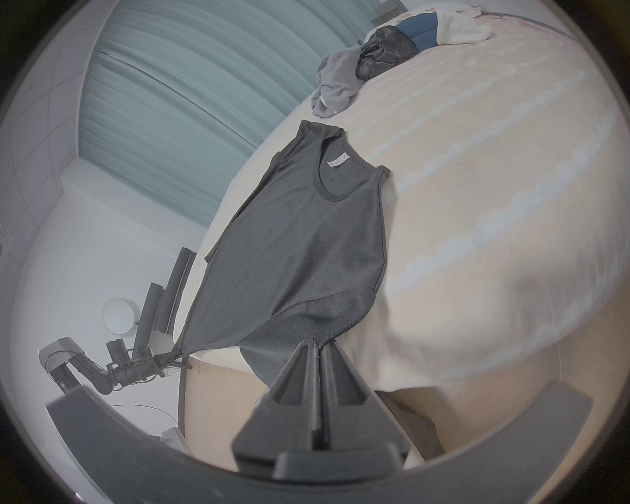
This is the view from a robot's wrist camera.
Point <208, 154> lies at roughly 59 in from the camera.
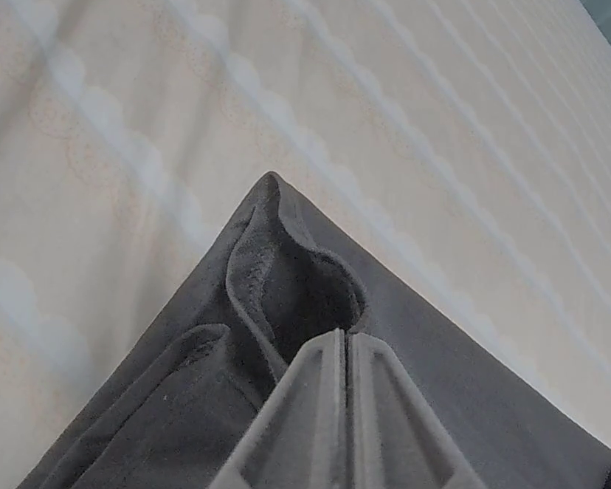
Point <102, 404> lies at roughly 5 in from the camera.
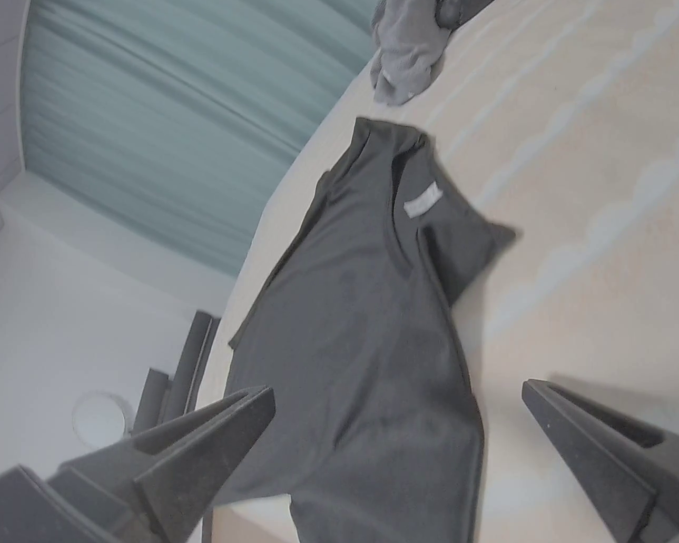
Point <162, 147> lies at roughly 67 in from the camera.
